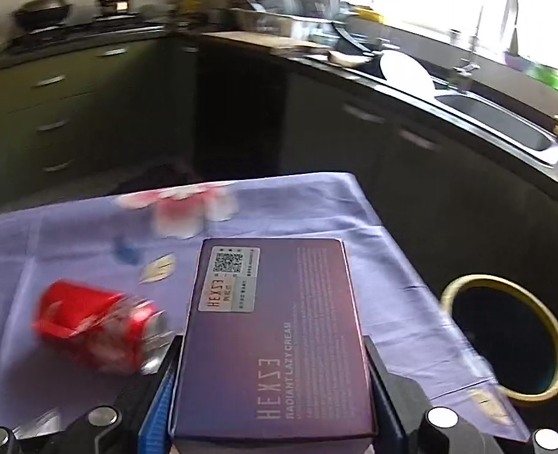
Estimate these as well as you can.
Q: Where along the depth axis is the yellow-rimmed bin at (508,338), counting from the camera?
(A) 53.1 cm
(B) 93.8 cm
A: A
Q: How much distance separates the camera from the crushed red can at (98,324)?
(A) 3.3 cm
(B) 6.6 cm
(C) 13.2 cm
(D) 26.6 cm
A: D
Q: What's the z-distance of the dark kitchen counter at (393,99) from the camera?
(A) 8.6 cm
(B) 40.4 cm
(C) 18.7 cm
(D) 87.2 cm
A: D
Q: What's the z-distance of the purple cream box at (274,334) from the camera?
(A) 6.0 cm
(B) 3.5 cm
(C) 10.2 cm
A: C
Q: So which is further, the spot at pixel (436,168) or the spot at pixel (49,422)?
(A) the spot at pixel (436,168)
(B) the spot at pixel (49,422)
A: A
